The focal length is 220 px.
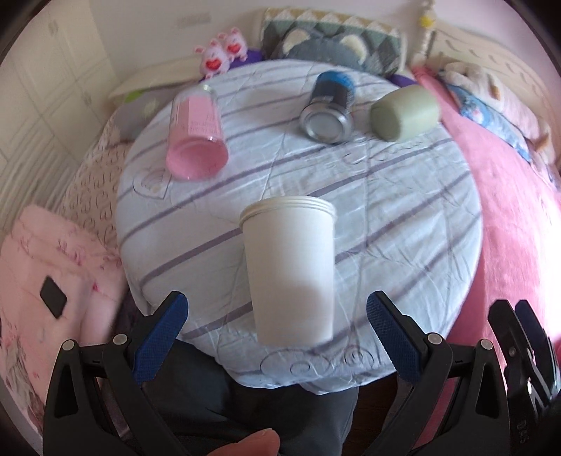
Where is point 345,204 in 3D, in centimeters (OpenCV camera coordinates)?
(7.0, -2.7, 21.0)

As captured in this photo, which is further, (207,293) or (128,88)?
(128,88)

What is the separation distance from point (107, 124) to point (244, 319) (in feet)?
5.303

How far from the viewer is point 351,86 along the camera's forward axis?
238 mm

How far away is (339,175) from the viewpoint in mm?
228

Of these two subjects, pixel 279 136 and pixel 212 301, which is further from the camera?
pixel 279 136

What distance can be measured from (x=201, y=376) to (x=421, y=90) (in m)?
0.593

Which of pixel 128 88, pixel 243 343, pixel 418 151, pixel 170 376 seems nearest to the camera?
pixel 243 343

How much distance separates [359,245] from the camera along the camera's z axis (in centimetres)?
18.9

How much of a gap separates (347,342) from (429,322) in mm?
87

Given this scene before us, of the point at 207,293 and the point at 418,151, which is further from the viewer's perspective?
the point at 418,151

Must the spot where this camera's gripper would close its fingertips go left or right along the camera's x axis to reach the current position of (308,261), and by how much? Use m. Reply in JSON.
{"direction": "right", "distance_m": 0.020}

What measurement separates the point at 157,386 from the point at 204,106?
0.445 meters

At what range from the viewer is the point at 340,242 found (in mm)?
192

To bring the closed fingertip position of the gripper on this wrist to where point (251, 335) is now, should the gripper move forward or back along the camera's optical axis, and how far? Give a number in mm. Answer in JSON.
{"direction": "forward", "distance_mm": 32}

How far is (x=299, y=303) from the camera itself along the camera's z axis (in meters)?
0.127

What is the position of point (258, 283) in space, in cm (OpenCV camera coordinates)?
(-1.1, 3.4, 13.8)

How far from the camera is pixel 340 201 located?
0.695 ft

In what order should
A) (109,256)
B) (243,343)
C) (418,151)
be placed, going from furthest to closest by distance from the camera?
(109,256) → (418,151) → (243,343)

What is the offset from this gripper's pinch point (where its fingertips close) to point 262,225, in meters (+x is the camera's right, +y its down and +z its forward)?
(-0.008, -0.038, 0.006)

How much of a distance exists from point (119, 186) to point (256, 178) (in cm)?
19.9

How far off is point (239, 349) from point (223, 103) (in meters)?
0.341

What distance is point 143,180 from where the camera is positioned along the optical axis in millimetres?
235

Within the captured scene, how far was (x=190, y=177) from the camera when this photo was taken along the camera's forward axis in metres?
0.224

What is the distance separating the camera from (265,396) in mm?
318

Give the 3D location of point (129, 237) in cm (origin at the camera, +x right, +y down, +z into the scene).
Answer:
(-16.5, 0.8, 20.5)

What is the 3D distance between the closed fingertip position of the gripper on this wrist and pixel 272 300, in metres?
0.009
